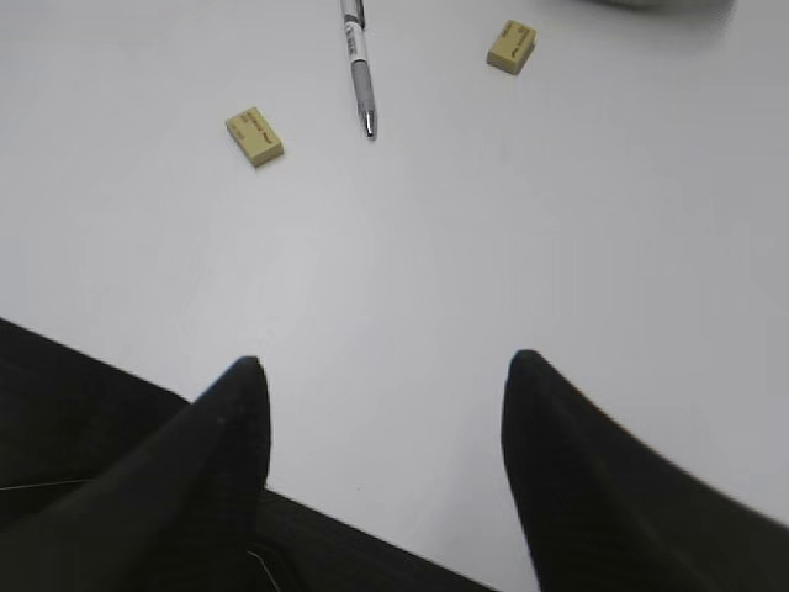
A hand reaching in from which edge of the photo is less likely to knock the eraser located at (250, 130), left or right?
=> Right.
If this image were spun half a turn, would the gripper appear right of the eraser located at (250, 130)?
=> No.
